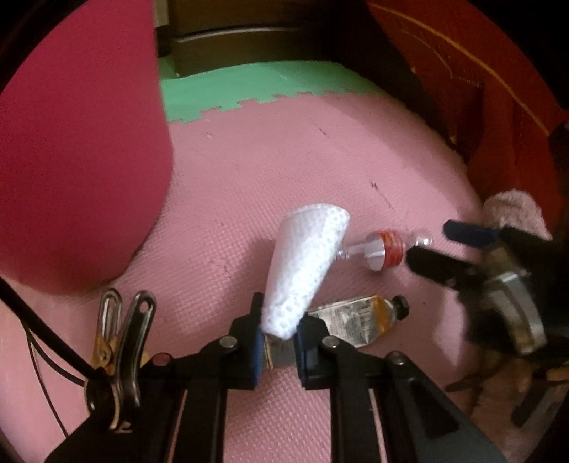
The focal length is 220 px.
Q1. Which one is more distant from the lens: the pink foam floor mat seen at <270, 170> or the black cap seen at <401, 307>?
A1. The pink foam floor mat is further away.

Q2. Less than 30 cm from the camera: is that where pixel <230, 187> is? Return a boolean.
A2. True

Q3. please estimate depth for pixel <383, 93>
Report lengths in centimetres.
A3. It's roughly 35.7 cm from the lens.

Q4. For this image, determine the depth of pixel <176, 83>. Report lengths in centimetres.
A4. 31.0 cm from the camera.

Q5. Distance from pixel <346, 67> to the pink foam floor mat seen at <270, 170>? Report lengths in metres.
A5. 0.487 m

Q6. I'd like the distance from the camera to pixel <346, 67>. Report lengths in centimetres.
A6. The camera is 41.6 cm from pixel <346, 67>.

